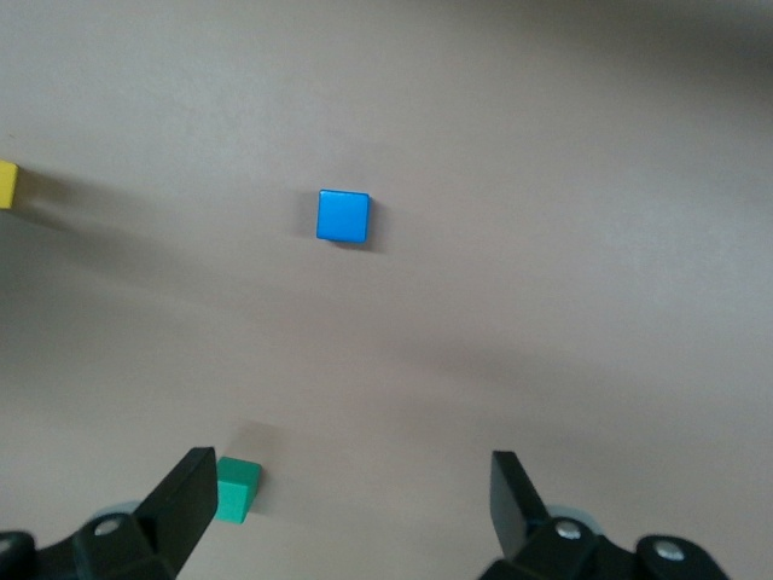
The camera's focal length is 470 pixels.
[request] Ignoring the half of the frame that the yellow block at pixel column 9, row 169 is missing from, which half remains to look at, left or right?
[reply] left
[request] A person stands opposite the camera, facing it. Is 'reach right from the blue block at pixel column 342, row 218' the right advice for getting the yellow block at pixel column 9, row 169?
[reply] yes
